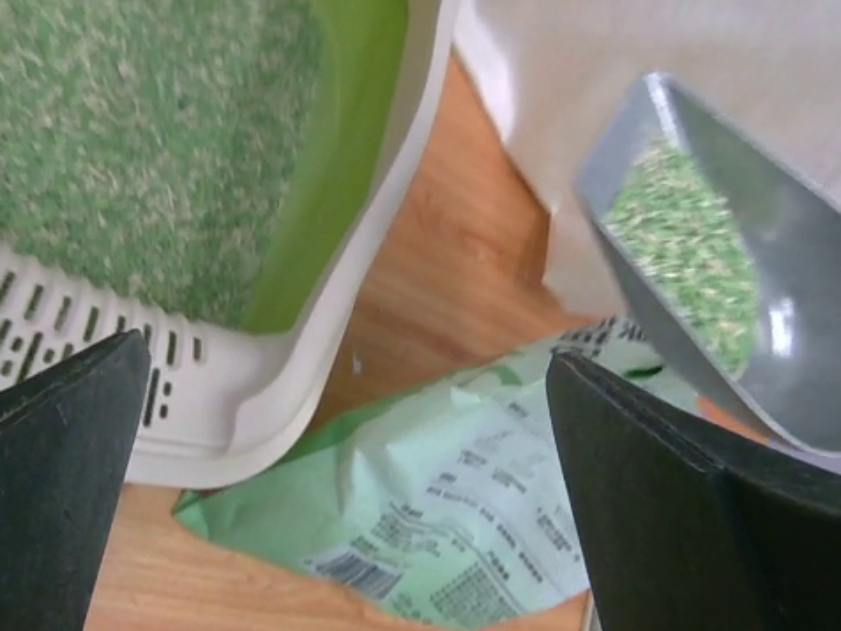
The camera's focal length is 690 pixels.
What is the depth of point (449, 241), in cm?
54.7
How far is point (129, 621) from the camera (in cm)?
35.7
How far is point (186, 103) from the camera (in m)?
0.391
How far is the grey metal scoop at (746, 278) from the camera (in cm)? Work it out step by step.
True size ≈ 7.6 cm
Edge pixels: (675, 371), (816, 189)
Size in the image = sqrt((816 - 675)^2 + (371 - 189)^2) = 230 px
Depth = focal length * true size / size in the image = 690 * 7.6 / 230 = 22.8 cm
